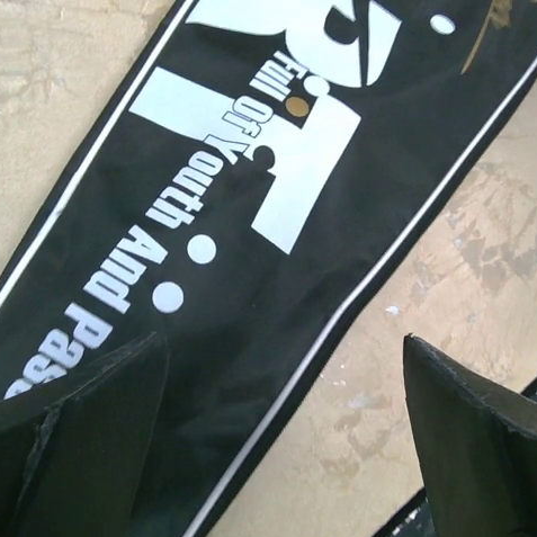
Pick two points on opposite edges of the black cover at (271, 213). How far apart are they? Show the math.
Real size ≈ 15.7 cm
Endpoints: (112, 100), (376, 288)
Size in pixels = √((376 - 112)² + (288 - 100)²) = 324 px
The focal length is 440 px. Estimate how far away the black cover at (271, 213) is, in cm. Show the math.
Depth = focal length · real size / size in pixels = 440 · 15.7 / 324 = 21.3 cm
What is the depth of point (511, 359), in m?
0.322
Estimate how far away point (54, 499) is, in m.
0.081
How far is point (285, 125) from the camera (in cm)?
21.8
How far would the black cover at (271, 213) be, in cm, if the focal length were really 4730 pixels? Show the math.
Depth = focal length · real size / size in pixels = 4730 · 15.7 / 324 = 229.2 cm
